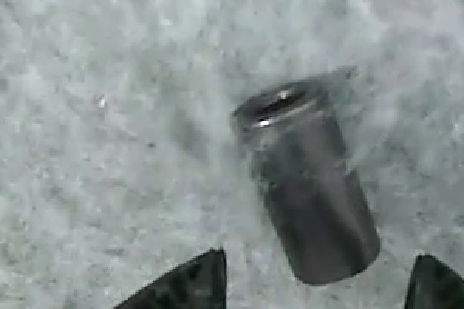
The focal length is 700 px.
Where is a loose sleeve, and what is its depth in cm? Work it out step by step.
Location: (305, 184)
Opposite edges: (288, 84), (328, 284)
Span in the image = √((328 − 288)² + (284 − 84)²) = 204 px
Real span ≈ 3.8 cm
Distance from the camera = focal length × real span ÷ span in the image = 700 × 3.8 ÷ 204 = 13.0 cm
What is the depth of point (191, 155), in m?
0.137
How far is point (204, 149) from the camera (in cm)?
13.6
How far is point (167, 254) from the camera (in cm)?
14.5
